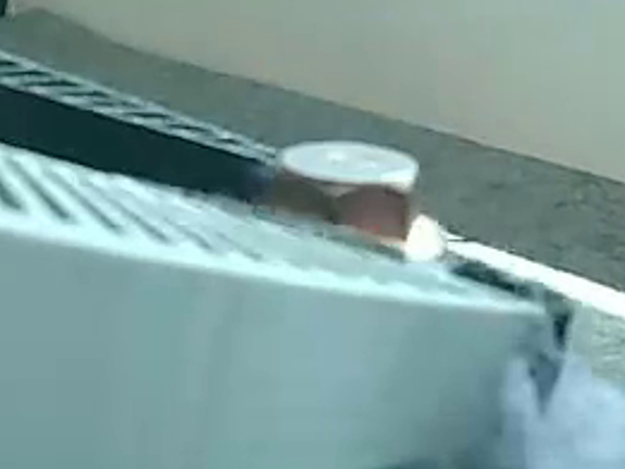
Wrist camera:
Camera-to-surface at (56,448) range? A rough figure will do.
Answer:
It's roughly 66 millimetres from the lens.
Find the distance between the surface at (353,436) and the camera. A rough figure will do.
Answer:
82 millimetres or so.
What's the depth of the surface at (27,104) in this frame? A rough figure will do.
Answer:
Around 120 millimetres.
